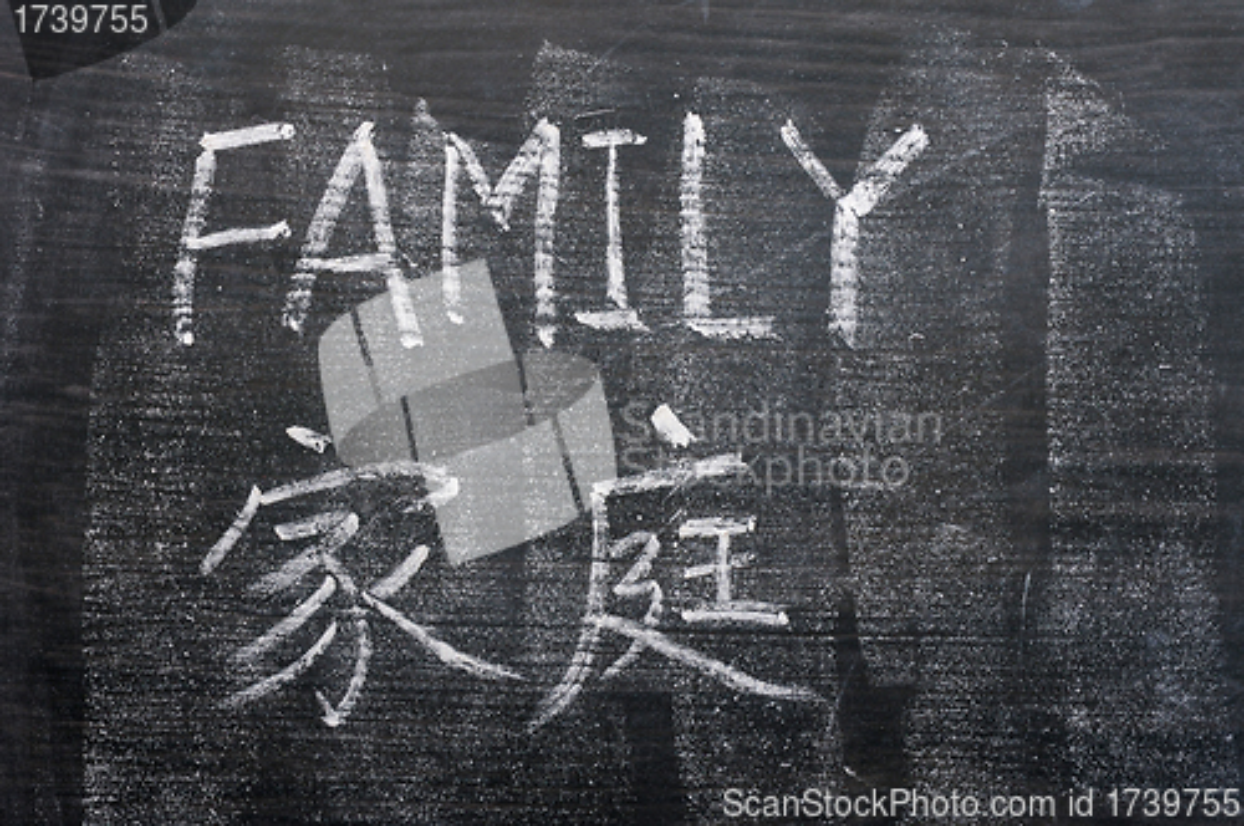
Distance between the letter m at pixel [501, 210] and the spot at pixel [1240, 543] please Answer: 31 centimetres
Find the depth of the letter m at pixel [501, 210]. Answer: 61 centimetres
Taking depth into account, what's the distance between the spot at pixel [1110, 347] and the spot at pixel [1118, 541]? Answer: 7 centimetres
